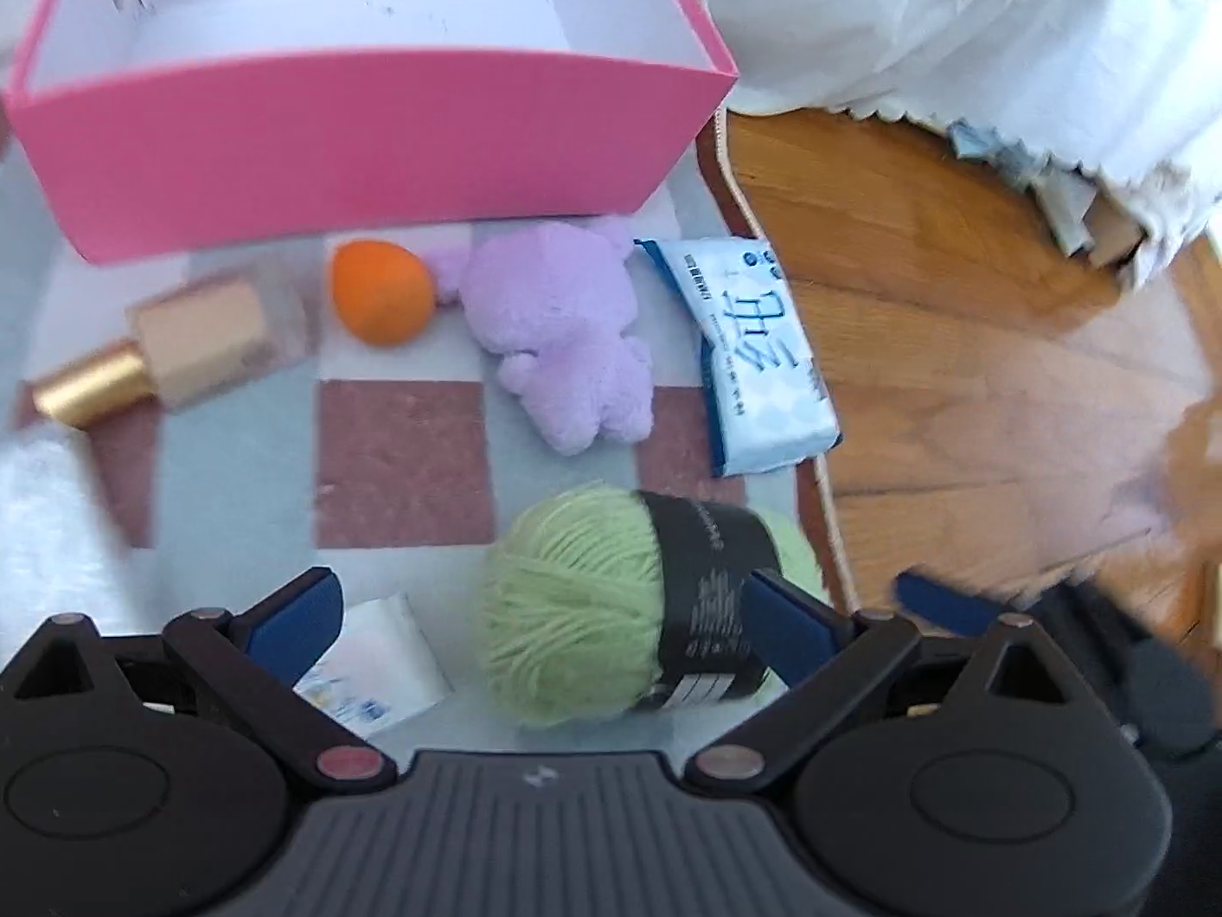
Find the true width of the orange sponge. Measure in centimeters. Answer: Best guess: 4.3 centimetres.
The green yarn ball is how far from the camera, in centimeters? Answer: It's roughly 17.4 centimetres from the lens.
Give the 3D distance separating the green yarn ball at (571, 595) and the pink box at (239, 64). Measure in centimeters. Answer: My estimate is 19.8 centimetres.
